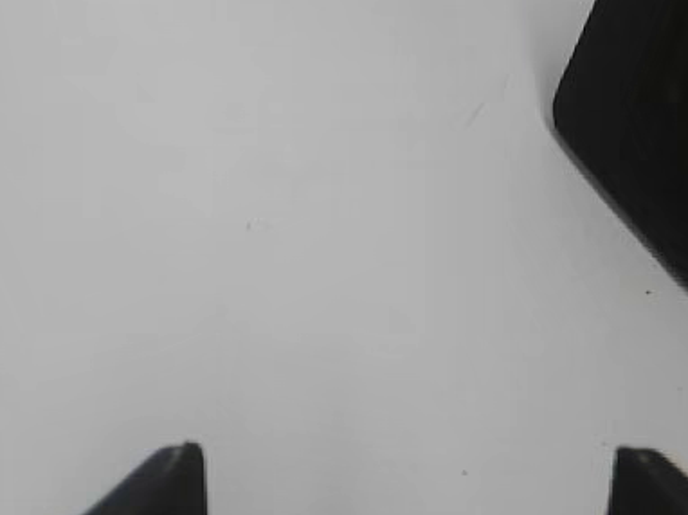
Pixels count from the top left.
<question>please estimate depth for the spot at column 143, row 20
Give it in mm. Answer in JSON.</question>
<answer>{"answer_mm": 584}</answer>
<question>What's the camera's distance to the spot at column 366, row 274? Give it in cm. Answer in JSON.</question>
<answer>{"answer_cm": 44.5}</answer>
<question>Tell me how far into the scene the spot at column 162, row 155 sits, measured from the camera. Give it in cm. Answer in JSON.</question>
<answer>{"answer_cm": 50.0}</answer>
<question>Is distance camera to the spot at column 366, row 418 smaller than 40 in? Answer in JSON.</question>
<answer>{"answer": true}</answer>
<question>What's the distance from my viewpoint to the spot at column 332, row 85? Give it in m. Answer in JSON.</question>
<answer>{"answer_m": 0.541}</answer>
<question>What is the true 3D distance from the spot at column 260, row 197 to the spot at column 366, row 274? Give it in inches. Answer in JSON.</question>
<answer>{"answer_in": 3.1}</answer>
